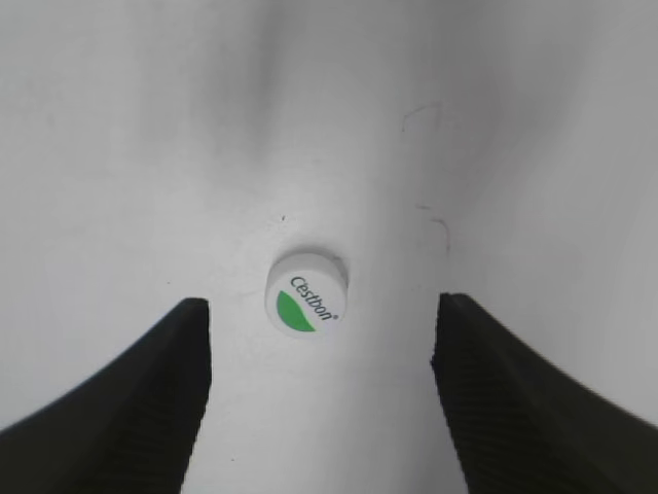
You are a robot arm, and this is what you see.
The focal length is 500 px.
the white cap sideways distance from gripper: left by 0.6 centimetres
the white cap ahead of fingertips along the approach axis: 5.5 centimetres
